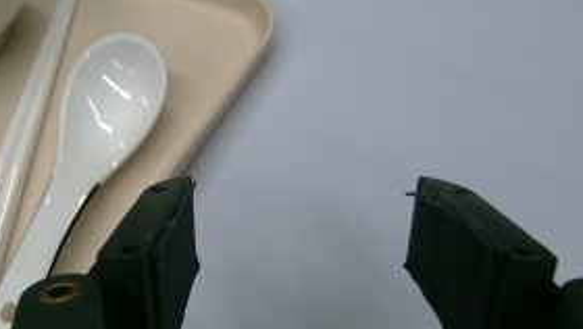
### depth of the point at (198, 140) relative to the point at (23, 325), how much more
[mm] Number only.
120

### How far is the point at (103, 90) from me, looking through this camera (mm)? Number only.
180

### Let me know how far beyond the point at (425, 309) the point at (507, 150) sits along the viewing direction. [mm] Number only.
41

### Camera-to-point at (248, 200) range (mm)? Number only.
173

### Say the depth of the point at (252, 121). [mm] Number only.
196

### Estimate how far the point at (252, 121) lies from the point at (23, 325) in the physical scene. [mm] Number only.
145

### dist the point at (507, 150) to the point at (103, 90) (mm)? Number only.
166

